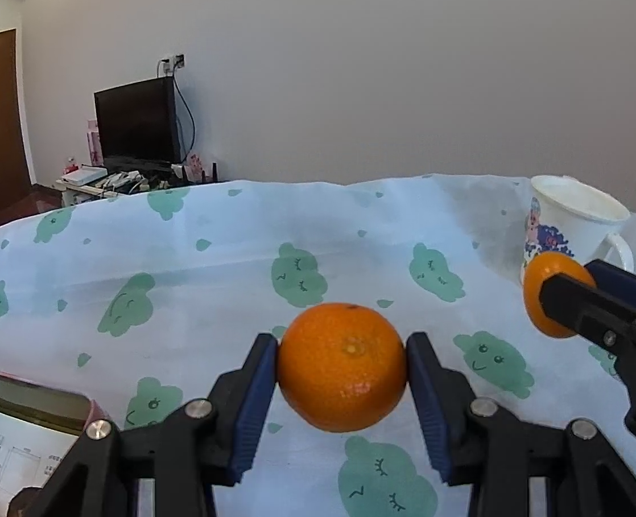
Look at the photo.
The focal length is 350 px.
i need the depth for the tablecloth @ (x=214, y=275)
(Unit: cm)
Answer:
28.4cm or so.
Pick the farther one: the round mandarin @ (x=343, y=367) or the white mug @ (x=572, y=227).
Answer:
The more distant is the white mug.
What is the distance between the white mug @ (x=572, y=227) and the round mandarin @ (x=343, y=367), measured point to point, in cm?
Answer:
That's roughly 22.7cm.
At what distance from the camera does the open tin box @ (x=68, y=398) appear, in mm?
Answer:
131mm, roughly.
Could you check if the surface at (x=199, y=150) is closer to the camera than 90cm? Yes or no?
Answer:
no
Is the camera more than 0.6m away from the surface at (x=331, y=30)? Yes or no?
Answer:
yes
